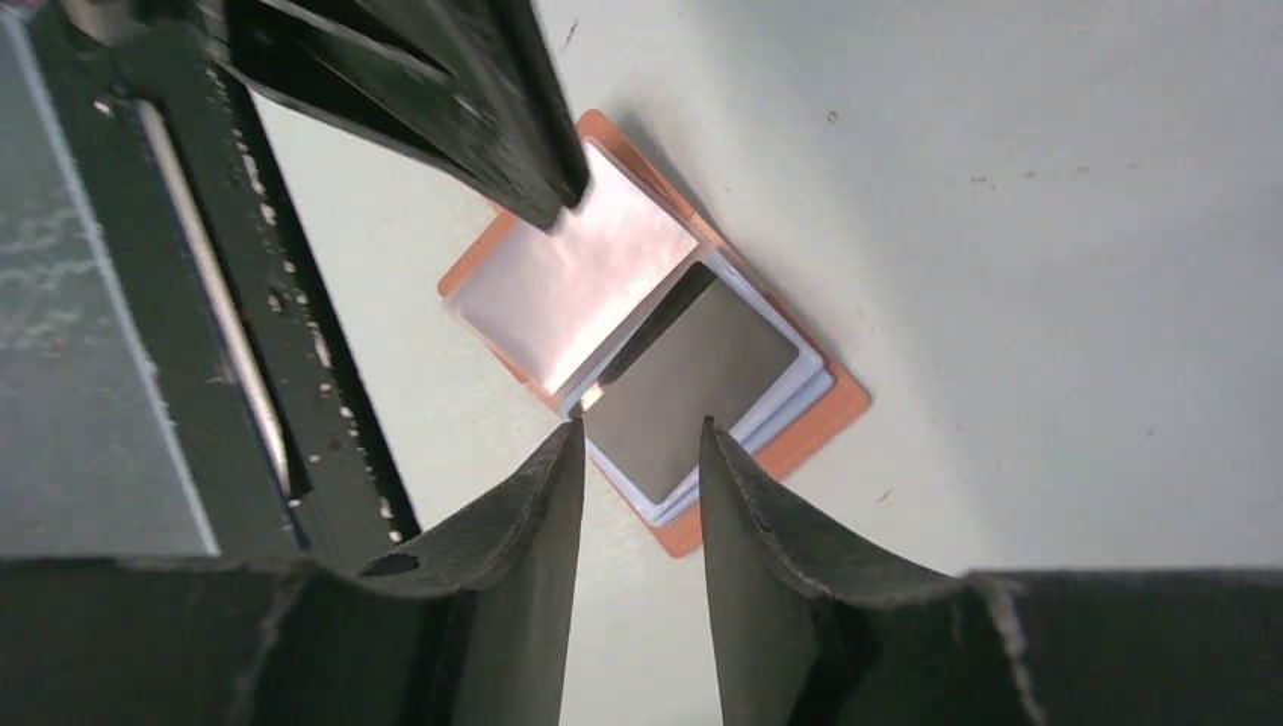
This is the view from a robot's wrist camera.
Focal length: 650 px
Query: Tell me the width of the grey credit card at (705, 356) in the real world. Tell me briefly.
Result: My estimate is 2.0 inches.
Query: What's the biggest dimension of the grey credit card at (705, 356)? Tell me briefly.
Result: My estimate is 3.3 inches.
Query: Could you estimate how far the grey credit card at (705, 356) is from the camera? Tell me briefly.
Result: About 9.9 inches.
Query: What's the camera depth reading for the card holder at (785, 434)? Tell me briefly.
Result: Depth: 10.0 inches.
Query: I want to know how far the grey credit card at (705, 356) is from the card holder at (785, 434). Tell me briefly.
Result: Estimated: 1.7 inches.
